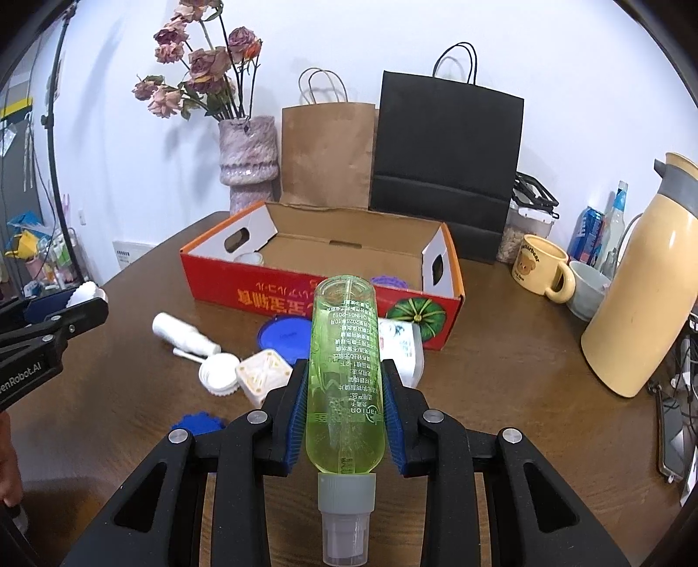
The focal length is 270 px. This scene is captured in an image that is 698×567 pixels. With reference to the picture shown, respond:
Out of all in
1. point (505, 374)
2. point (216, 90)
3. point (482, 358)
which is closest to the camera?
point (505, 374)

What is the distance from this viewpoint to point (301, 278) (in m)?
0.26

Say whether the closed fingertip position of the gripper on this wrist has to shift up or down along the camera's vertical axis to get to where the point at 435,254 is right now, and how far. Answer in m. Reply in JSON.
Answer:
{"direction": "up", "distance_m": 0.098}

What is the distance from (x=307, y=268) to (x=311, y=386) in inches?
12.27

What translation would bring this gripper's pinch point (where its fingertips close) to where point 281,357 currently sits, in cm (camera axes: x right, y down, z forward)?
(-5.9, 2.0, 10.5)

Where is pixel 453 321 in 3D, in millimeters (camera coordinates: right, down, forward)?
(104, 25, 244)

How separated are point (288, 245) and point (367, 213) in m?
0.15

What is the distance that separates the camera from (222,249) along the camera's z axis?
1.165ft

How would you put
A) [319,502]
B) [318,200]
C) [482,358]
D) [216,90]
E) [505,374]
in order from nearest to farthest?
1. [319,502]
2. [505,374]
3. [482,358]
4. [216,90]
5. [318,200]

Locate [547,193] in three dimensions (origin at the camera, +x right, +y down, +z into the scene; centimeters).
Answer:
(41.2, -20.8, 40.1)

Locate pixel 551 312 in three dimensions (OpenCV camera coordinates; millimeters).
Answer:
(332, 26, 337)

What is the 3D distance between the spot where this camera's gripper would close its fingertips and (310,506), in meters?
0.11

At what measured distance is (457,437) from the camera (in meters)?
0.06

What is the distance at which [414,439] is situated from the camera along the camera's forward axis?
0.07 metres

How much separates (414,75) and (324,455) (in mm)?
504

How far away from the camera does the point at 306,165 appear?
1.635 ft

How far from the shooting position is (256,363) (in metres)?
0.21

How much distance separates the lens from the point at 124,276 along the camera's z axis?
0.36m

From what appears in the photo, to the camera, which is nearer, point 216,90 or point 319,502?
point 319,502

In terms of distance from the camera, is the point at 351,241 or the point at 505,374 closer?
the point at 505,374

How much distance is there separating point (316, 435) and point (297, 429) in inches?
0.48

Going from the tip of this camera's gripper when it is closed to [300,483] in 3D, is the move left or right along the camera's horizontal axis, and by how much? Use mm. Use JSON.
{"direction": "left", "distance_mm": 33}

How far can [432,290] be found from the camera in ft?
1.05

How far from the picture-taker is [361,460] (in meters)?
0.08

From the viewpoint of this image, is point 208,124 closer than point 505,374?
No

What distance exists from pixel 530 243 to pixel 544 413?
290 millimetres

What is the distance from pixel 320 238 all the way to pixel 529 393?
40.7cm
